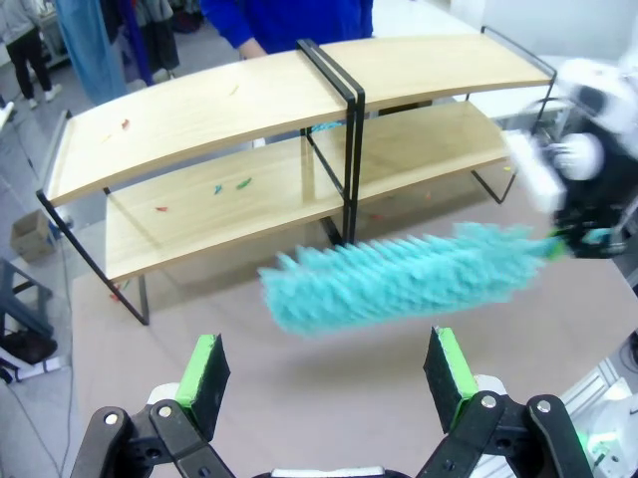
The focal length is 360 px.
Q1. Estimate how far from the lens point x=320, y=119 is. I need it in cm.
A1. about 42.5 centimetres

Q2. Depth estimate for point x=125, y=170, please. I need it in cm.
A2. about 37.8 centimetres

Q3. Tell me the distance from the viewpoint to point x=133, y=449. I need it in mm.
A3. about 81 millimetres

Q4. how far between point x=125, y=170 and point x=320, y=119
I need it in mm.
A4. about 243 millimetres

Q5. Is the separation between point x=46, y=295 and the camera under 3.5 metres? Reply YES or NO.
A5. YES

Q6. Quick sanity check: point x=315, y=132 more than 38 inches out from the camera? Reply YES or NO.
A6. NO

